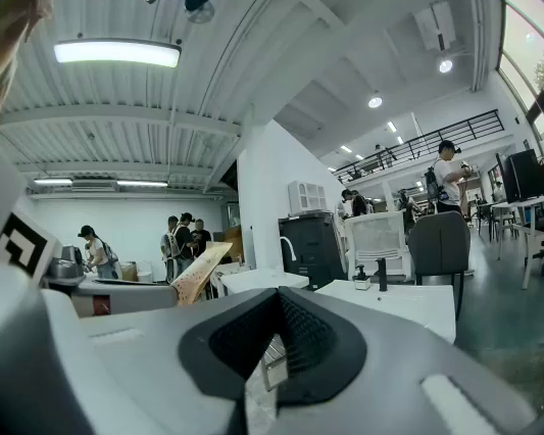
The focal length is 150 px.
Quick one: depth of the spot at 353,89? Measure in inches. 152.5 in
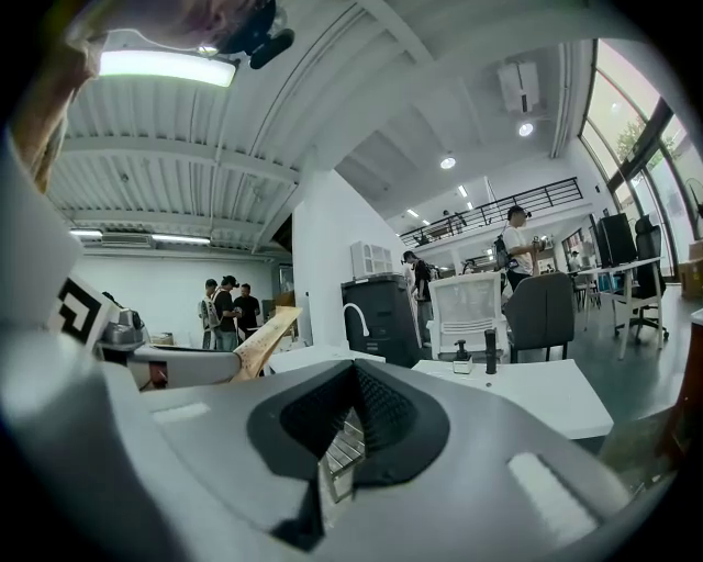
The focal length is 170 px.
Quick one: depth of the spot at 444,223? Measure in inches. 218.0 in
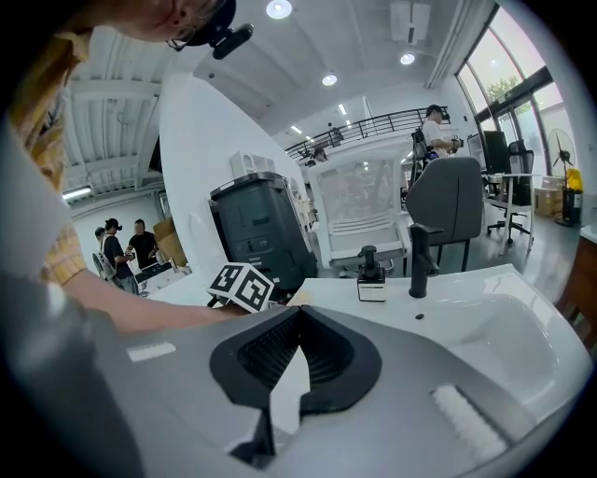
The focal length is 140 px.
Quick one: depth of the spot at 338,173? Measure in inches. 22.5 in
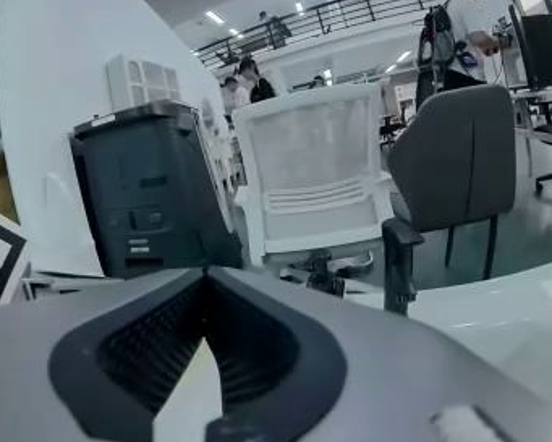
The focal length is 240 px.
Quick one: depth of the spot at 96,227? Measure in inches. 37.5 in
